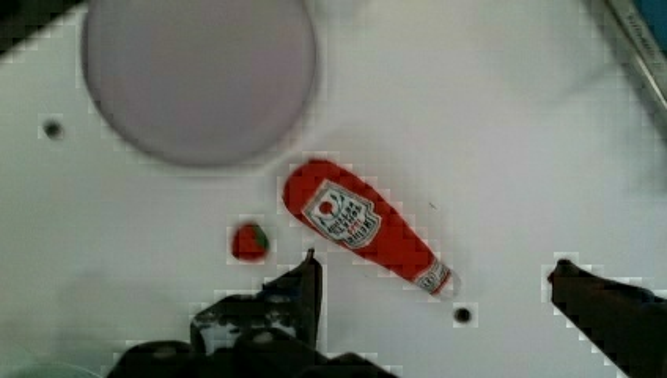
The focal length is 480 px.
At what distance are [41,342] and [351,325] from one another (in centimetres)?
32.0

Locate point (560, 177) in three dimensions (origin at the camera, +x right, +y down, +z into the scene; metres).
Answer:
(0.234, -0.007, 0.514)

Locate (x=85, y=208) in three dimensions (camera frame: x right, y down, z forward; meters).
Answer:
(-0.266, 0.026, 0.511)

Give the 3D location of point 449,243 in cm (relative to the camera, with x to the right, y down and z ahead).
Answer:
(11.5, 6.2, 51.0)

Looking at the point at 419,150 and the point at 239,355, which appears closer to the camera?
the point at 239,355

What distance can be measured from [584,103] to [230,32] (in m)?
0.374

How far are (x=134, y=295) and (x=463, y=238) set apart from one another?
349mm

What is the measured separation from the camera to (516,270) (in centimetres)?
50.8

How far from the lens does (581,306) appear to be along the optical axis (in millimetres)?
150

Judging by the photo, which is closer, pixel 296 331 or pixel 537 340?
pixel 296 331

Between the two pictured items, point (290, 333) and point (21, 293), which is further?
point (21, 293)

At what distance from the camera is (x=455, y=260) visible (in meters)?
0.509

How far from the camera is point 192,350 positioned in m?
0.098

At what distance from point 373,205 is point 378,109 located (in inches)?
4.30

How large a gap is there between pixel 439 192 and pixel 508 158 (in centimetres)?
8.3

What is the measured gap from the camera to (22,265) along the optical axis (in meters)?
0.505

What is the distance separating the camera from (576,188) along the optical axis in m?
0.514

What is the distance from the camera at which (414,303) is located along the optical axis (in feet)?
1.667

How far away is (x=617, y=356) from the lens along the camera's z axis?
0.133 m

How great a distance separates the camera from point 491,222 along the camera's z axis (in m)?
0.512

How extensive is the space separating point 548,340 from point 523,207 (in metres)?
0.140
